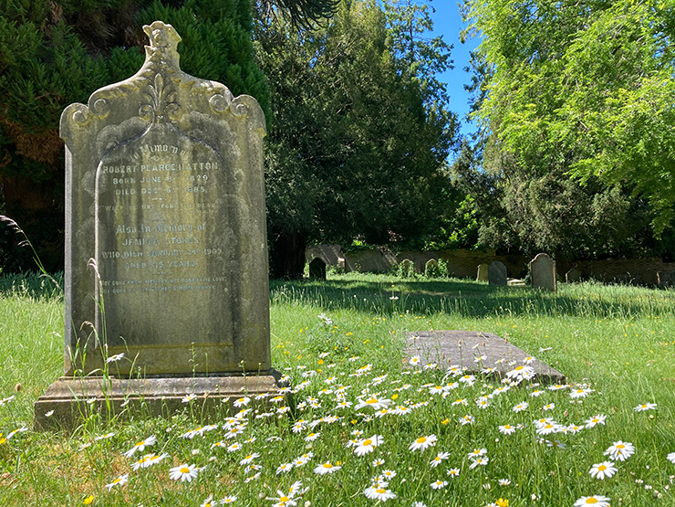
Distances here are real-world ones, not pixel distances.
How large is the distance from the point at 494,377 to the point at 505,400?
0.52 metres

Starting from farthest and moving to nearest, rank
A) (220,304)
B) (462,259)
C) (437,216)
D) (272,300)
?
(462,259) > (437,216) > (272,300) > (220,304)

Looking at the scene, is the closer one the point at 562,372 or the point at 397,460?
the point at 397,460

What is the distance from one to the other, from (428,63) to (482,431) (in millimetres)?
26329

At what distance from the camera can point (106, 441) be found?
8.75 feet

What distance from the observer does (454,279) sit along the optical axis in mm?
23344

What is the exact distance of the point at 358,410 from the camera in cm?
322

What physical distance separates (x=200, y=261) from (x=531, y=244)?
2199cm

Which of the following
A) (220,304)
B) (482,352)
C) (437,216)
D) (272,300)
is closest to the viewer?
(220,304)

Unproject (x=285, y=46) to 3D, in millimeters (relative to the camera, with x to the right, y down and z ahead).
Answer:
(-1639, -6584, 15883)

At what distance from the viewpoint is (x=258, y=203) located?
378 cm

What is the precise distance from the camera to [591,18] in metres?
11.2

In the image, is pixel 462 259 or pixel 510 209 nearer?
pixel 510 209

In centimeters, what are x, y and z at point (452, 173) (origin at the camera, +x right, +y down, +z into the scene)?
(562, -391, 2431)

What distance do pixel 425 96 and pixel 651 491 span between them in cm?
1905

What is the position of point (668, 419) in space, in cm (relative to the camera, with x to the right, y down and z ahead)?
(199, 100, 301)

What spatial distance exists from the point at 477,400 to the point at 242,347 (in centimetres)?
172

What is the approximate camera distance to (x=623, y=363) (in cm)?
488

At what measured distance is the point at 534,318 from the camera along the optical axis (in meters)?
8.06

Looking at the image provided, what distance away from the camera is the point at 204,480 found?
219cm

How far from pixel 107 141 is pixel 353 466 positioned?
2.96 meters

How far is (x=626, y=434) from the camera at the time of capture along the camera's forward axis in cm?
258

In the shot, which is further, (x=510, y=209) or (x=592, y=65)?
(x=510, y=209)
